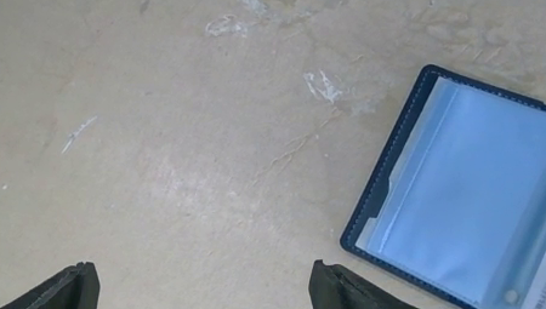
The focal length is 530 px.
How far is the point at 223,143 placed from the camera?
313 millimetres

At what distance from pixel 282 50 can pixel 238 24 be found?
1.37 inches

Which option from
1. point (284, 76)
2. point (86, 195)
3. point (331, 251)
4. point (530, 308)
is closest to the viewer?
point (530, 308)

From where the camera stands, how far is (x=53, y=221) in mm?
337

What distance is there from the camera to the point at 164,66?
1.106 feet

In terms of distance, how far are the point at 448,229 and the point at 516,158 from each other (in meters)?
0.046

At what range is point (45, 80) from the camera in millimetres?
364

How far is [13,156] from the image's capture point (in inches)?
14.11

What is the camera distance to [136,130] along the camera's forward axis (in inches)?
13.10

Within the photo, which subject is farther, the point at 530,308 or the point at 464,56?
the point at 464,56

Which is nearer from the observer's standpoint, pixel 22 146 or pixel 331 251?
pixel 331 251

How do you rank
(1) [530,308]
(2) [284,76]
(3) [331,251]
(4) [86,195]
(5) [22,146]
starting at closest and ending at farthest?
(1) [530,308] → (3) [331,251] → (2) [284,76] → (4) [86,195] → (5) [22,146]

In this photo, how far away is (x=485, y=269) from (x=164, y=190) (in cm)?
17.9

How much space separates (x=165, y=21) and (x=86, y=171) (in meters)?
0.113

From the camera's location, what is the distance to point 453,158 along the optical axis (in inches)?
10.61

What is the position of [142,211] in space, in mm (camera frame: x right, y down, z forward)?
(-81, 35, 319)

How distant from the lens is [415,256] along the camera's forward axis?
26.2 cm

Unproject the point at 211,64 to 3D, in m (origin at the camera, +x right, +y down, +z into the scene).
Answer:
(-0.039, -0.056, 0.327)

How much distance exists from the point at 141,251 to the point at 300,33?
16.2 centimetres

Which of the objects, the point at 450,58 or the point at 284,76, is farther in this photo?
the point at 284,76

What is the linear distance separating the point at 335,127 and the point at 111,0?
0.612 feet

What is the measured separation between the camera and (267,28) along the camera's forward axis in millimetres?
321

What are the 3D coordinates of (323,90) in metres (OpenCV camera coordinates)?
(0.027, -0.036, 0.303)
